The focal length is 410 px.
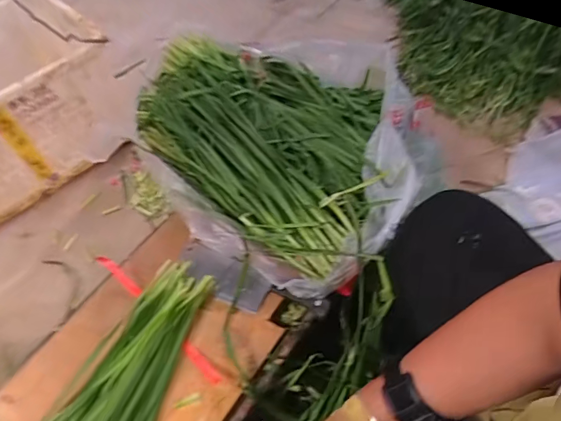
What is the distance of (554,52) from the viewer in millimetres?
1202

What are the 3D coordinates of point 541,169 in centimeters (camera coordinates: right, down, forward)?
(68.7, -10.7, 108.6)

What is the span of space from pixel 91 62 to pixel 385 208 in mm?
869

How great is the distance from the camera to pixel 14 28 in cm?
133.1

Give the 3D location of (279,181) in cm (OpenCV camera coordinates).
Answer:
(-0.2, -4.9, 70.2)

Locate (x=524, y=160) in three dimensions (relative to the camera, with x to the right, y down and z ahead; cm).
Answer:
(66.0, -13.6, 111.6)

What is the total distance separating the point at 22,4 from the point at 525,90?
1.513m

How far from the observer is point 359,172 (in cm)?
73.4

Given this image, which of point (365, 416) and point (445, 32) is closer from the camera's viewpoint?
point (365, 416)

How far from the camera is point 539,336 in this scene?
35.9 cm

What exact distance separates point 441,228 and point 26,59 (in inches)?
56.89

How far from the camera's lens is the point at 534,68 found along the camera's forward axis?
3.930 feet

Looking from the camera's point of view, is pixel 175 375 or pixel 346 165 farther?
pixel 346 165

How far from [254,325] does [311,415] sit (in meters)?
0.186

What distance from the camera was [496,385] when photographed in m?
0.376

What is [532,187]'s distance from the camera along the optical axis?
1.059m

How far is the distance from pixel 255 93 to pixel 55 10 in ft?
2.739

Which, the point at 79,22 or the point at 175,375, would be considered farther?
the point at 79,22

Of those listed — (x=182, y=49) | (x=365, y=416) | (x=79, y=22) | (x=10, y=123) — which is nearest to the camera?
(x=365, y=416)

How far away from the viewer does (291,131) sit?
0.757 metres

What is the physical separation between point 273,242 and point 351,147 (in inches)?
9.83

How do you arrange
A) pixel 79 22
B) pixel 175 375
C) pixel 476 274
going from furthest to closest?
pixel 79 22, pixel 476 274, pixel 175 375

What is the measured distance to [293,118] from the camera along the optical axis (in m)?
0.764
